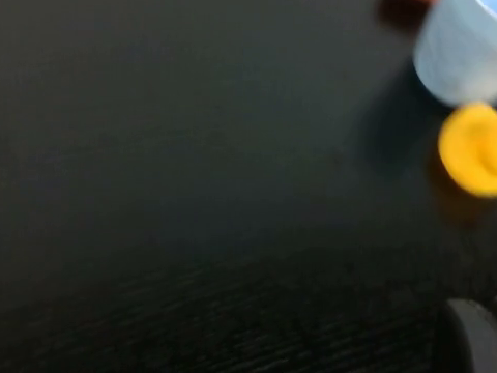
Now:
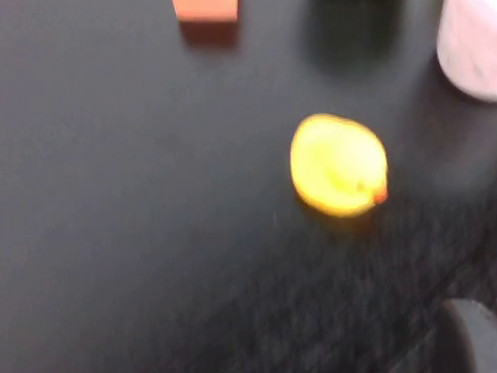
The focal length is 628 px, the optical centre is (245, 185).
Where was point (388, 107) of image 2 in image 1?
out of view
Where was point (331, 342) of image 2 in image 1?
[426, 288]
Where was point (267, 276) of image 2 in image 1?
[388, 214]
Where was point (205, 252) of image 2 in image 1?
[341, 174]
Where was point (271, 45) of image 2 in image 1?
hidden
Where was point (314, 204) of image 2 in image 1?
[447, 175]
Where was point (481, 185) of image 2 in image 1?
out of view
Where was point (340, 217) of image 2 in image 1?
[466, 194]
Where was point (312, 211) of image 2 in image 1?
[443, 180]
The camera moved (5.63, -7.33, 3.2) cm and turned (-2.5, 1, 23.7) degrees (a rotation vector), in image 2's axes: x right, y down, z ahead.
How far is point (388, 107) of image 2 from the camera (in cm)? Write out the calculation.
Same point in image 1: out of view, so can't triangulate
Depth by eye ~ 34.0 cm
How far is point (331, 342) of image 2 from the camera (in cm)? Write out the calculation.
Same point in image 1: (426, 288)
Lens distortion: small
With the camera's turn undone = (426, 288) rotated by (2.5, -1, -23.7) degrees = (434, 182)
Disparity in y = 182 - 342 = -160 px
Pixels from centre = 182 - 185 = -3 px
Depth = (focal length * move down - pixels from centre * move ahead) / disparity = (628 * (-7.33) - (-3) * 3.2) / (-160) = (-4603.24 - (-9.6)) / (-160) = -4593.64 / (-160) = 28.7 cm
